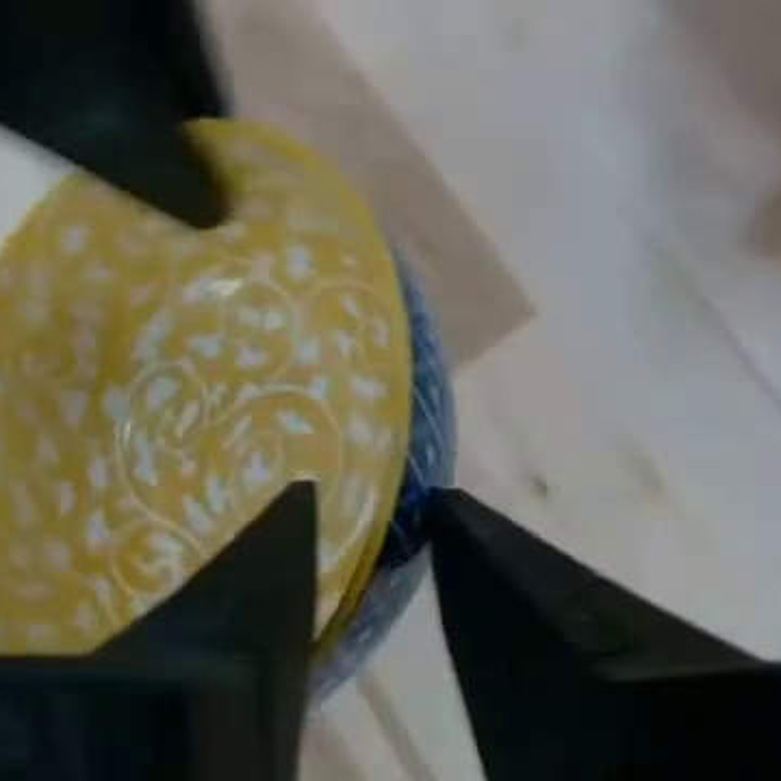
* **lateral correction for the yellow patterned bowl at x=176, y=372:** left
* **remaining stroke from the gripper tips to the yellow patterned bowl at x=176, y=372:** 3.5 centimetres
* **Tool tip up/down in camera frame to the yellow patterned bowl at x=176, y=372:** up
